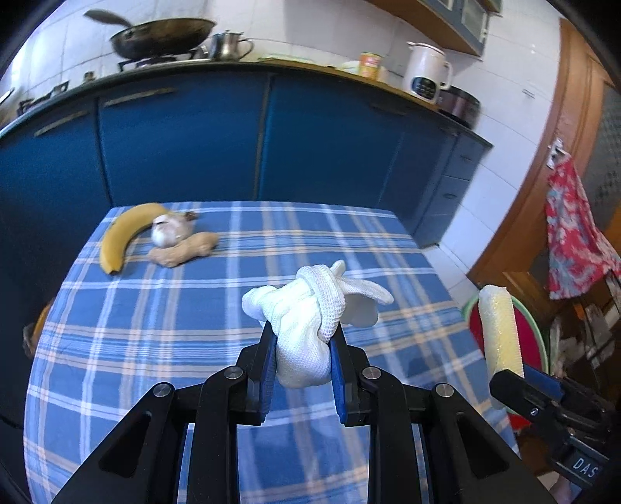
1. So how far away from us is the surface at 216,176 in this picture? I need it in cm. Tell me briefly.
The surface at 216,176 appears at a camera distance of 51.8 cm.
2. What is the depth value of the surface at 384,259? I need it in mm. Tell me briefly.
Measured from the camera, the surface at 384,259 is 335 mm away.
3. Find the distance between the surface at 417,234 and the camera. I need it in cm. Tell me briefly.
The z-distance from the camera to the surface at 417,234 is 119.2 cm.
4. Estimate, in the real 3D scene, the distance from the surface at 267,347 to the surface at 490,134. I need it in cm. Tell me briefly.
The distance separating the surface at 267,347 and the surface at 490,134 is roughly 151.9 cm.
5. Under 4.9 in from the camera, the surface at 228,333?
no
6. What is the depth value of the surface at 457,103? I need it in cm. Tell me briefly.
Relative to the camera, the surface at 457,103 sits at a depth of 83.2 cm.
